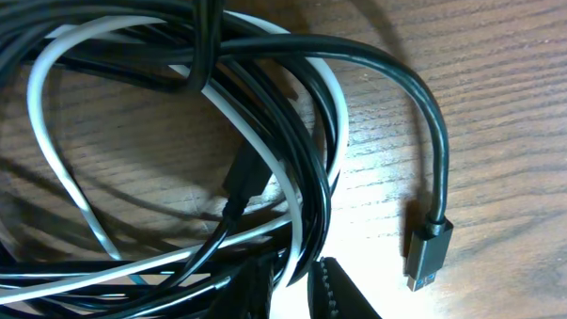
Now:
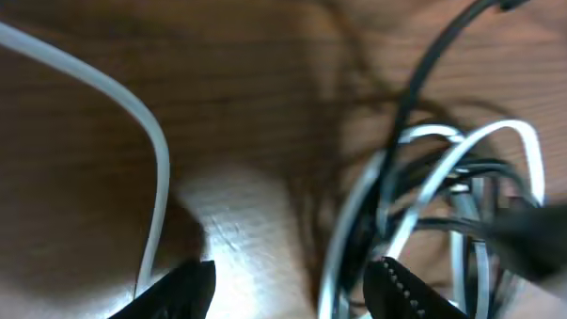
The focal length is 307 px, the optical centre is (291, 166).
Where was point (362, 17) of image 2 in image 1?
out of view
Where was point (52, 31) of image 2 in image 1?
out of view
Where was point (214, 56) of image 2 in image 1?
out of view
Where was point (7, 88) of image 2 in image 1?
out of view
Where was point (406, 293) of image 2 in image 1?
on the gripper
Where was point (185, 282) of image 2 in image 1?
on the gripper
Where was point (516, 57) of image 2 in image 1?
out of view
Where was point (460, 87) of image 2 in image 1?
out of view
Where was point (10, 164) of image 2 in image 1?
out of view
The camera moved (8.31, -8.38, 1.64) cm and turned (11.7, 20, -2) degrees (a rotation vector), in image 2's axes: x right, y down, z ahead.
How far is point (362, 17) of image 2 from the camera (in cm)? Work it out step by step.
In image 1: out of view, so can't triangulate
Depth by eye ≈ 10.1 cm
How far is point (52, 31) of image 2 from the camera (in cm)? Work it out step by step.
In image 1: out of view, so can't triangulate
Depth by eye ≈ 7.0 cm
